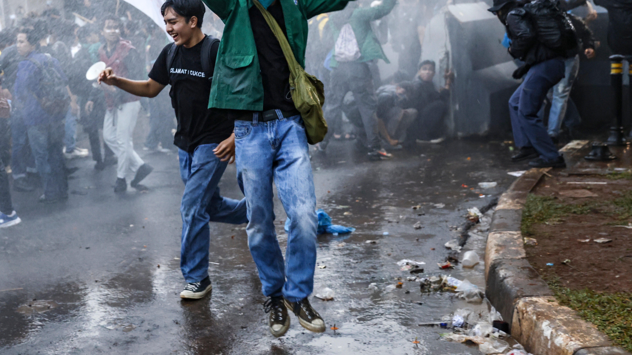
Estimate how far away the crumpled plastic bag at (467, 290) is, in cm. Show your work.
Opposite edges: (457, 285), (483, 298)
Physical size ≈ 15.0 cm
Apparent size = sqrt((483 - 457)^2 + (298 - 285)^2) = 29 px
Focal length ≈ 700 px
Distance = focal length * physical size / apparent size = 700 * 15.0 / 29 = 362.1 cm
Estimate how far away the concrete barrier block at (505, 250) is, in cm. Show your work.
Opposite edges: (519, 231), (487, 278)
Physical size ≈ 32.5 cm
Apparent size = sqrt((519 - 487)^2 + (278 - 231)^2) = 57 px
Distance = focal length * physical size / apparent size = 700 * 32.5 / 57 = 399.1 cm
